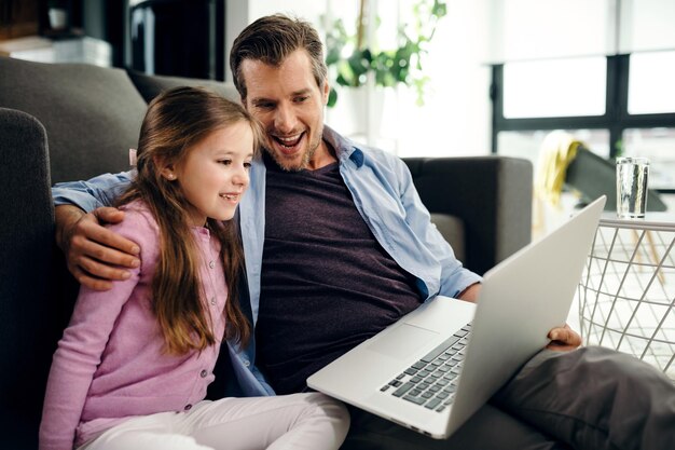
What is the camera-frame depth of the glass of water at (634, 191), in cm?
135.3
